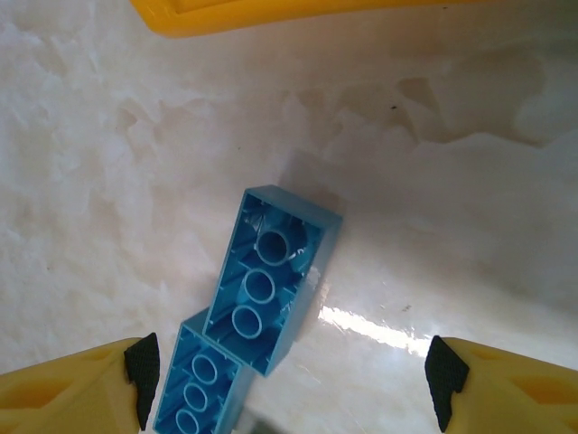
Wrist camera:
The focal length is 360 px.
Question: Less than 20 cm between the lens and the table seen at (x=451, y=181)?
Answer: yes

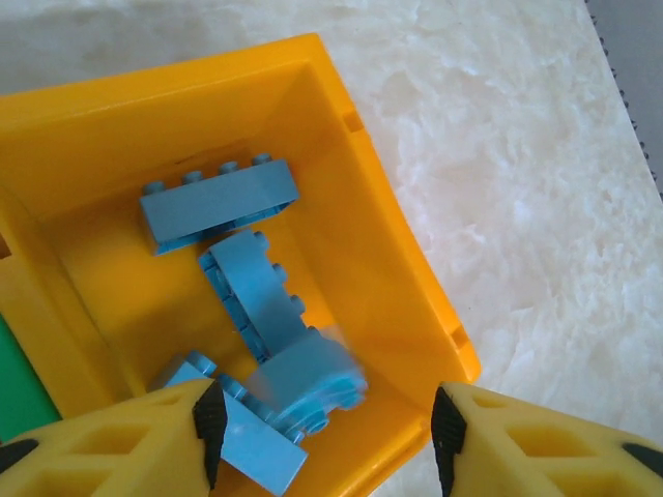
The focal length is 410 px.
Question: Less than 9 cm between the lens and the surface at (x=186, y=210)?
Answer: no

